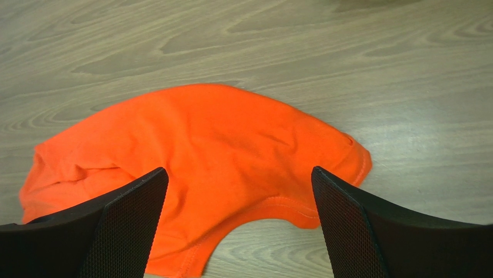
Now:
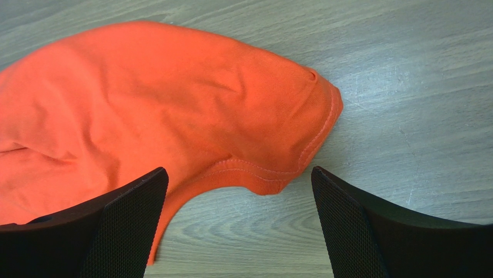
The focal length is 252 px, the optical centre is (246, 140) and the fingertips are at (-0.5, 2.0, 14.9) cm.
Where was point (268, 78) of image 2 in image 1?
[316, 138]
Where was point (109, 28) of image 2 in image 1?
[196, 87]
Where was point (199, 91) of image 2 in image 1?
[262, 142]
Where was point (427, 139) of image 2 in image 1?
[441, 199]
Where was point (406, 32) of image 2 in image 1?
[424, 115]
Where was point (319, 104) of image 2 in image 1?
[354, 163]
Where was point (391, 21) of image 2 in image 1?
[413, 106]
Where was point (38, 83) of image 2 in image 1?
[135, 120]
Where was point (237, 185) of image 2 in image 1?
[281, 218]
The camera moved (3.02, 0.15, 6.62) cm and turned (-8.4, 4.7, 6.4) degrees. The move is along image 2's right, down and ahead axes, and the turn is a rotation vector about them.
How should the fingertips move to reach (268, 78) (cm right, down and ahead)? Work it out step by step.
Same point in image 1: (316, 138)
Lens distortion: small
With the camera's turn undone = (316, 138) rotated by (8.4, -4.7, -6.4) degrees = (292, 95)
Disparity in x = 292 - 268 = 24 px
Pixels from centre = 292 - 246 = 46 px
Depth = (focal length * move right - pixels from centre * move ahead) / disparity = (252 * 3.02 - 46 * 6.62) / 24 = (761.04 - 304.52) / 24 = 456.52 / 24 = 19.0 cm
Right of the camera = (x - centre x) * depth / focal length = (268 - 246) * 19.0 / 252 = 1.7 cm
Down from the camera = (y - centre y) * depth / focal length = (78 - 140) * 19.0 / 252 = -4.7 cm
From the fingertips = (right, down, depth) - fingertips = (1.7, -4.7, 19.0) - (-0.5, 2.0, 14.9) = (2.2, -6.7, 4.1) cm
Would the fingertips close on that exact spot? no
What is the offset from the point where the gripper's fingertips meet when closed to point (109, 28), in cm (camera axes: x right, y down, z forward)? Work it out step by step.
Same point in image 1: (196, 87)
Lens distortion: small
With the camera's turn undone = (196, 87) rotated by (8.4, -4.7, -6.4) degrees = (163, 53)
Disparity in x = 163 - 109 = 54 px
Pixels from centre = 163 - 246 = -83 px
Depth = (focal length * move right - pixels from centre * move ahead) / disparity = (252 * 3.02 - (-83) * 6.62) / 54 = (761.04 - (-549.46)) / 54 = 1310.5 / 54 = 24.3 cm
Right of the camera: about -13.4 cm
Down from the camera: about -10.9 cm
From the fingertips = (right, down, depth) - fingertips = (-13.4, -10.9, 24.3) - (-0.5, 2.0, 14.9) = (-12.9, -12.9, 9.4) cm
Would the fingertips close on that exact spot? no
